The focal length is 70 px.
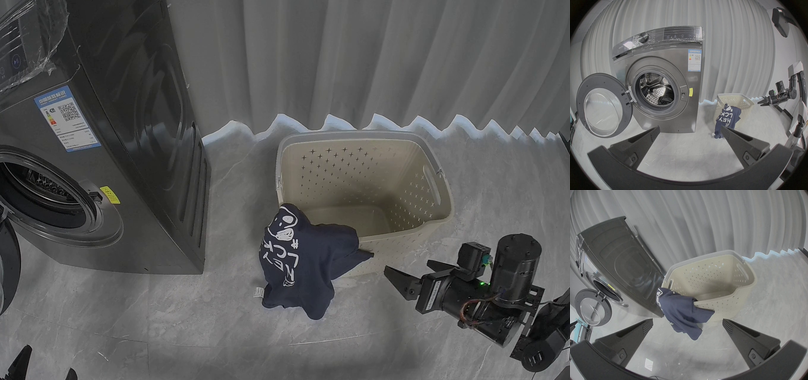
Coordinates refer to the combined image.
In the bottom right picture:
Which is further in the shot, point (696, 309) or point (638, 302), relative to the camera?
point (638, 302)

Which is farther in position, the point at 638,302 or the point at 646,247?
the point at 646,247

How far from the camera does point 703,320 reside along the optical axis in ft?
1.336

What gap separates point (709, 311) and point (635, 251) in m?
0.608

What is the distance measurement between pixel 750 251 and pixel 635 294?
1.098 m

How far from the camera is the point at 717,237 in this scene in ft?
1.820

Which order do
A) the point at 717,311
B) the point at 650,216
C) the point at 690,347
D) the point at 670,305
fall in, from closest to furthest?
the point at 670,305, the point at 717,311, the point at 690,347, the point at 650,216

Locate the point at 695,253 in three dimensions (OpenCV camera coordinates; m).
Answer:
(0.063, -0.326, 0.730)

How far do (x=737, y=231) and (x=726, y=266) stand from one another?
1.411ft

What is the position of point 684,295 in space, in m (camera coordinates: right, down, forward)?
(-0.036, 0.074, 0.537)

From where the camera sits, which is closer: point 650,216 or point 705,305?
point 705,305

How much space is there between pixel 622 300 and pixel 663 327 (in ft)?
1.277

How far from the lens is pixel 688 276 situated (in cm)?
48.7

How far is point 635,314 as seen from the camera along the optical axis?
2.315 feet

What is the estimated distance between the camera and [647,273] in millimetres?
529

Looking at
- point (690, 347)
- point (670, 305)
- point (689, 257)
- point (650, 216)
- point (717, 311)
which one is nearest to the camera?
point (670, 305)

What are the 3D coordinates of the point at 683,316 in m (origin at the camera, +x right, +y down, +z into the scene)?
(-0.022, 0.127, 0.285)

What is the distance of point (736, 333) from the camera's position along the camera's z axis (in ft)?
0.219

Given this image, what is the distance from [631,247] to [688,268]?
44.0cm

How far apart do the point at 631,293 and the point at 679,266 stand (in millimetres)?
343

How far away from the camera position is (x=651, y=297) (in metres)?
0.540

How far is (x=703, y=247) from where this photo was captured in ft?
2.156

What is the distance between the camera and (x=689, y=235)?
0.583 m
